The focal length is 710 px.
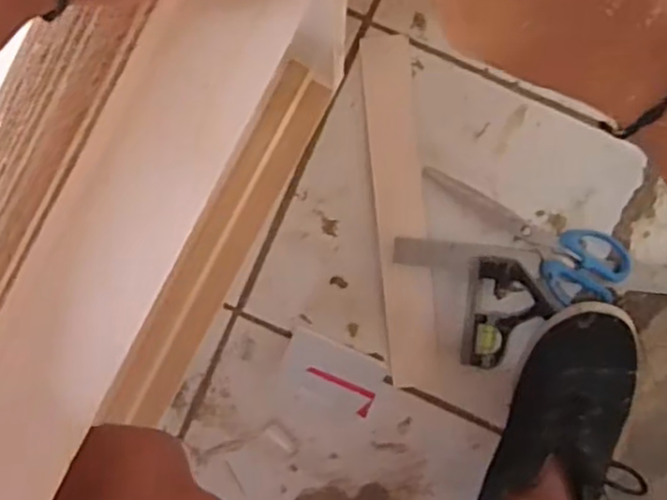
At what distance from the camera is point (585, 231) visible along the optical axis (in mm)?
664

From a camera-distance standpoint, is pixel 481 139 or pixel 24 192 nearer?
pixel 24 192

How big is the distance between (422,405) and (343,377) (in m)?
0.08

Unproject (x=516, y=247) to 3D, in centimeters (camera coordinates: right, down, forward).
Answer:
(17.2, -0.2, 66.3)

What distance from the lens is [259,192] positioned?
2.125ft

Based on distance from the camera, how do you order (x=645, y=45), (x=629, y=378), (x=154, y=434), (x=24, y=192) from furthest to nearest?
(x=629, y=378) → (x=154, y=434) → (x=24, y=192) → (x=645, y=45)

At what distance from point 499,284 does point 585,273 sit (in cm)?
7.7

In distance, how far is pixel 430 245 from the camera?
0.66 metres

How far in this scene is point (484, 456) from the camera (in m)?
0.68

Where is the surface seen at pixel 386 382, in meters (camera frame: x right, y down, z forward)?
(0.051, 0.127, 0.677)

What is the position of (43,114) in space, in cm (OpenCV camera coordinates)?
(-11.0, -5.2, 27.0)

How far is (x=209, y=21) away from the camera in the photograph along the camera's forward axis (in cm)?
28.4

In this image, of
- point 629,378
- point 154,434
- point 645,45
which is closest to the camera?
point 645,45

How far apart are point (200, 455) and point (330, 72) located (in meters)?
0.38

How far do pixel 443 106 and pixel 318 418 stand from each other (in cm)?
31.8

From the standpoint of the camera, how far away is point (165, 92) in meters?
0.28

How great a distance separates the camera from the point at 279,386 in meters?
0.67

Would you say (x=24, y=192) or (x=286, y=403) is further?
(x=286, y=403)

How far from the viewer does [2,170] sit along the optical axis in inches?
10.62

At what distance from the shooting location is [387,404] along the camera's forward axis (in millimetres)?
679

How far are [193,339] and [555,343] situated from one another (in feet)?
1.07

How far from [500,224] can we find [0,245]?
0.48 meters

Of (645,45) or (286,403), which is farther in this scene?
(286,403)
